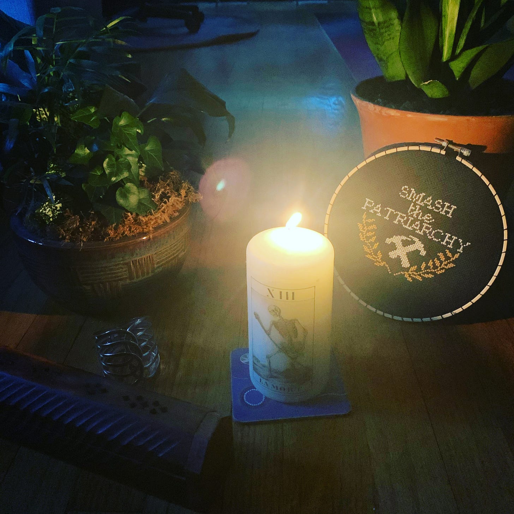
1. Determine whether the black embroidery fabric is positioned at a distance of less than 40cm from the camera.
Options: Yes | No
No
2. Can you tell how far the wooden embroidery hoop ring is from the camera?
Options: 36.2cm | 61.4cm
61.4cm
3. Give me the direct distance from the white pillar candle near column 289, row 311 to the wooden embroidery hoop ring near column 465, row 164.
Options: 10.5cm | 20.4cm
20.4cm
